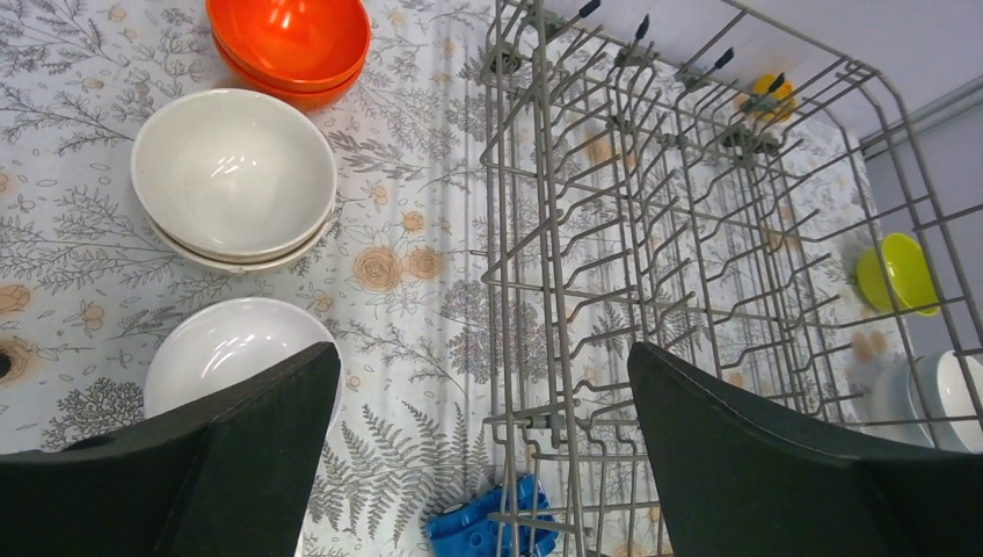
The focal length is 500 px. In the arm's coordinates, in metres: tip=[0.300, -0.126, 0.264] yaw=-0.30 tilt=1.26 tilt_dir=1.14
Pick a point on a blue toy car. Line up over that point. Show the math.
Blue toy car: pixel (461, 533)
Going straight down, the gripper lands at: (353, 420)
Offset right in the image ≈ 0.076 m
Offset up in the image ≈ -0.075 m
Image right, in the arm's axes = (cos(yaw), sin(yaw)) = (cos(-0.30), sin(-0.30)) = (0.955, -0.296)
Image up, in the arm's axes = (-sin(yaw), cos(yaw)) = (0.296, 0.955)
Move = offset right * image right + offset up * image up = 0.076 * (0.955, -0.296) + (-0.075) * (0.296, 0.955) = (0.050, -0.094) m
New position = tip + move = (0.300, -0.126) + (0.050, -0.094) = (0.350, -0.220) m
Distance to move = sqrt(0.050^2 + (-0.094)^2) = 0.106 m
Lined up already (within 0.02 m)? 0.106 >= 0.02, so no
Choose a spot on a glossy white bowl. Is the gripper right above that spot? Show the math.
Glossy white bowl: pixel (277, 263)
Going straight down, the gripper lands at: (353, 420)
Offset right in the image ≈ -0.067 m
Offset up in the image ≈ 0.089 m
Image right, in the arm's axes = (cos(yaw), sin(yaw)) = (cos(-0.30), sin(-0.30)) = (0.955, -0.296)
Image up, in the arm's axes = (-sin(yaw), cos(yaw)) = (0.296, 0.955)
Move = offset right * image right + offset up * image up = -0.067 * (0.955, -0.296) + 0.089 * (0.296, 0.955) = (-0.038, 0.105) m
New position = tip + move = (0.300, -0.126) + (-0.038, 0.105) = (0.262, -0.021) m
Distance to move = sqrt((-0.038)^2 + 0.105^2) = 0.112 m
Lined up (within 0.02 m)? 0.112 >= 0.02, so no
